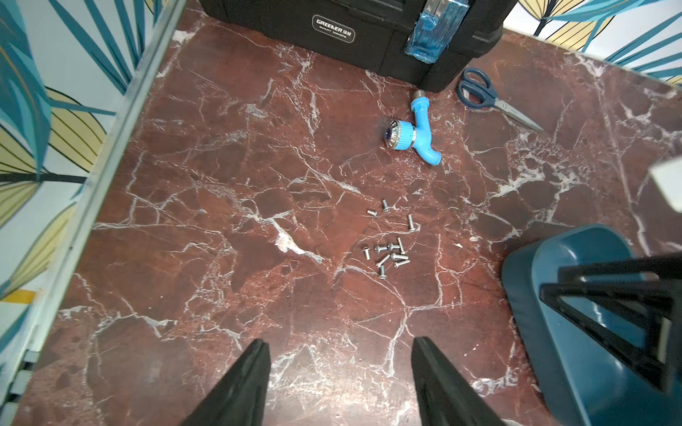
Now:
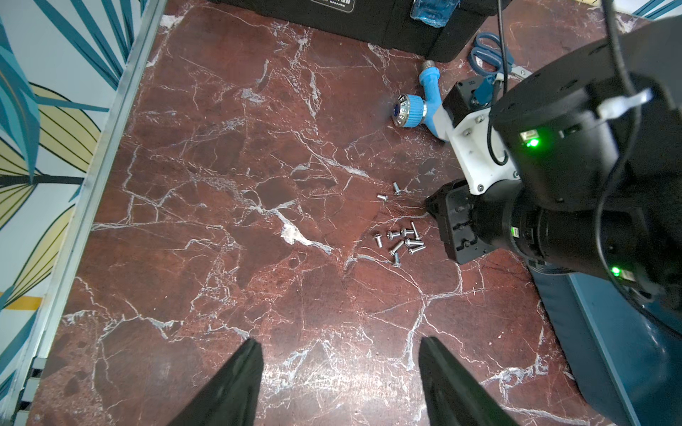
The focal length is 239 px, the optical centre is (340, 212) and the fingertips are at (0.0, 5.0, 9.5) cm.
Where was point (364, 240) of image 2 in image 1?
[353, 252]
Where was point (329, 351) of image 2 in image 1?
[315, 356]
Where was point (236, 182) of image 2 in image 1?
[236, 191]
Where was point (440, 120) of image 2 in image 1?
[429, 145]
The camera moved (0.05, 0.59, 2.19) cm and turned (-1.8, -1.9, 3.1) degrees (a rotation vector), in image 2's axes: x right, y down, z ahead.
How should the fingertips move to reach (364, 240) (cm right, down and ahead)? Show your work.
In image 1: (353, 252)
Lens distortion: small
Corrected for the turn = (353, 252) rotated by (1.8, 1.9, -3.1) degrees = (363, 243)
Disparity in y = 243 - 240 = 3 px, too small to triangulate
Depth by eye ≈ 30.3 cm
Right of the camera ≈ 3.0 cm
Down from the camera ≈ 3.3 cm
From the fingertips = (right, down, depth) - fingertips = (3.0, 3.3, 30.3) - (0.0, 5.0, 9.5) = (3.0, -1.7, 20.8) cm
Is that point where the fingertips would close? no
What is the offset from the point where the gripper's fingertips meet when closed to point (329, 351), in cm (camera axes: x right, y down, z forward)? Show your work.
In image 1: (315, 356)
Lens distortion: small
Corrected for the turn = (315, 356) rotated by (1.8, 1.9, -3.1) degrees = (331, 347)
Disparity in y = 347 - 351 = -4 px, too small to triangulate
Depth by eye ≈ 27.6 cm
Right of the camera ≈ -1.3 cm
Down from the camera ≈ 15.0 cm
From the fingertips = (right, down, depth) - fingertips = (-1.3, 15.0, 27.6) - (0.0, 5.0, 9.5) = (-1.3, 10.0, 18.1) cm
Is that point where the fingertips would close? no
